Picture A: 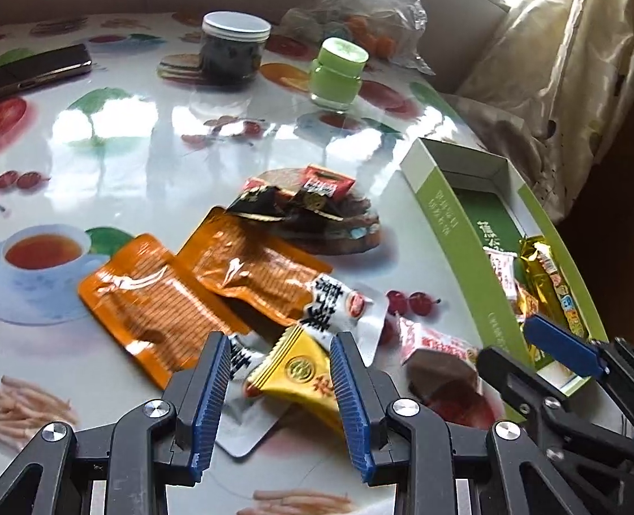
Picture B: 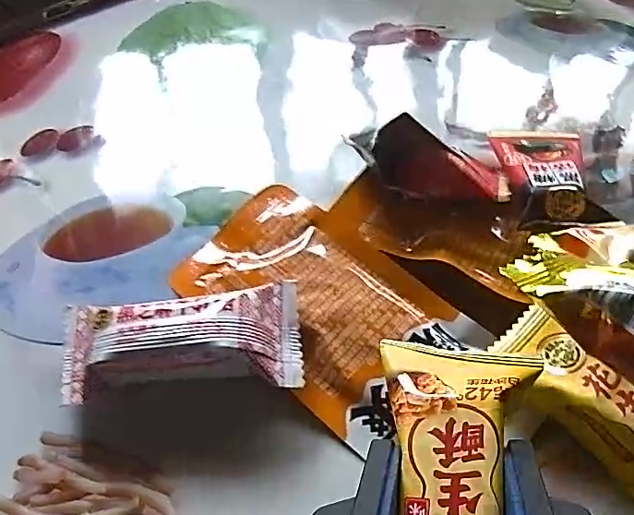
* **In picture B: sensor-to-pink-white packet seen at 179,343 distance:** 5.9 inches.
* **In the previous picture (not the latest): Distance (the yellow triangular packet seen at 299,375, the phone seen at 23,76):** 14.7 inches.
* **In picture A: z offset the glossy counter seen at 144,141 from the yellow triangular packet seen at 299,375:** 2.8 inches.
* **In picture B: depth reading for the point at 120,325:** 6.2 inches.
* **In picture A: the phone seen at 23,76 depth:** 8.5 inches.
